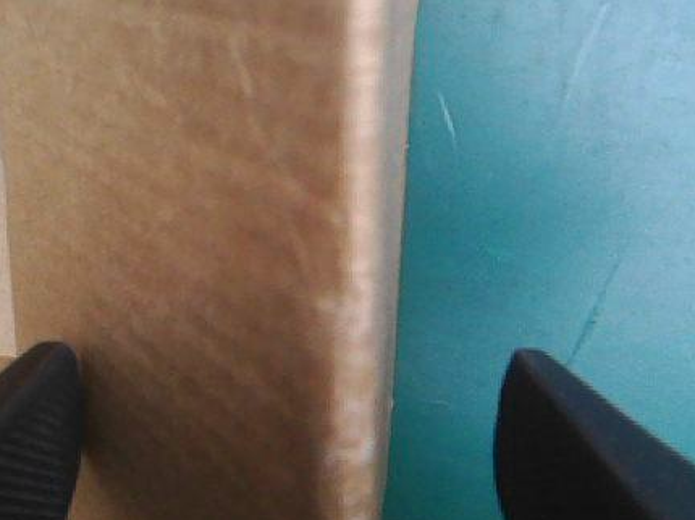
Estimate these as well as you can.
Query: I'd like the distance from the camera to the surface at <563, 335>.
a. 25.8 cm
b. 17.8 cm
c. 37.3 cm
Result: b. 17.8 cm
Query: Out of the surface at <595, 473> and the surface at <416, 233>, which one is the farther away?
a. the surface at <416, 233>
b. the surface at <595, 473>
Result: a. the surface at <416, 233>
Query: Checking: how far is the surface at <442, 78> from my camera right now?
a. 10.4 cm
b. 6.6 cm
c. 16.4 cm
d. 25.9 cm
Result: c. 16.4 cm
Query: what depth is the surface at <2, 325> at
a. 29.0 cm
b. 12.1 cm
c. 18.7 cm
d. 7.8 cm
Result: c. 18.7 cm
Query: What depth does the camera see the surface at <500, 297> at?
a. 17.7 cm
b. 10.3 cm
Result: a. 17.7 cm
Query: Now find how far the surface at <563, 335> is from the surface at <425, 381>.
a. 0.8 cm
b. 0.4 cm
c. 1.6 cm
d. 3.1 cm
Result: d. 3.1 cm
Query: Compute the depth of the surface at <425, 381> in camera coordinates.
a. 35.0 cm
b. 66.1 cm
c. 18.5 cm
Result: c. 18.5 cm
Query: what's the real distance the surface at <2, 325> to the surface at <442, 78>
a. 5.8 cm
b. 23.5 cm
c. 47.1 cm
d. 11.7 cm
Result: d. 11.7 cm
